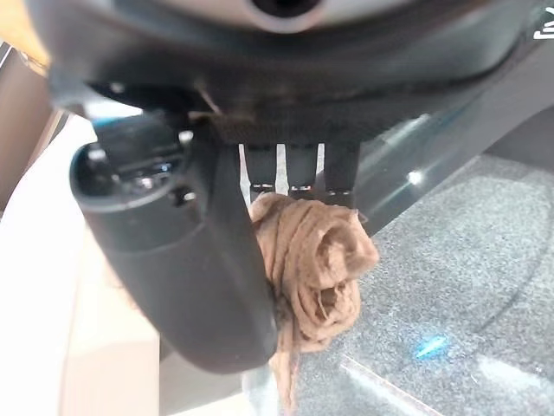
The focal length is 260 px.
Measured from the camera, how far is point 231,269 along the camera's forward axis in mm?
79

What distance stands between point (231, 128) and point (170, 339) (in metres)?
0.07

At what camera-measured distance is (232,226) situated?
7.7cm

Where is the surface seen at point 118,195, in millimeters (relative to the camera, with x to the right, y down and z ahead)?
(-37, -5, 61)

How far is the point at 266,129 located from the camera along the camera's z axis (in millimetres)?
67

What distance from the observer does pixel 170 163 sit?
2.60 inches

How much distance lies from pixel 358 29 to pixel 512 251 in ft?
1.75

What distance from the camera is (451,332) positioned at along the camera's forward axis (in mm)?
418

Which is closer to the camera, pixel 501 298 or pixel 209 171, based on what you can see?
pixel 209 171

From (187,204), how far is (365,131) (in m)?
0.05

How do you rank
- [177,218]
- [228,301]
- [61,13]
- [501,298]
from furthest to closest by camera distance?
1. [501,298]
2. [228,301]
3. [177,218]
4. [61,13]

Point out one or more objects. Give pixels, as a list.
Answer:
- fabric (316, 259)

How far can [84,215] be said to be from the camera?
61mm

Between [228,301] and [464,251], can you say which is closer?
[228,301]

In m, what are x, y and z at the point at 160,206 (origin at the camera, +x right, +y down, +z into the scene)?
(-0.026, -0.002, 0.061)

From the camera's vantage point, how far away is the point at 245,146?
4.99 inches

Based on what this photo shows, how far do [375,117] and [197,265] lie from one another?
5.9cm

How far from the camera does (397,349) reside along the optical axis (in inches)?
17.63
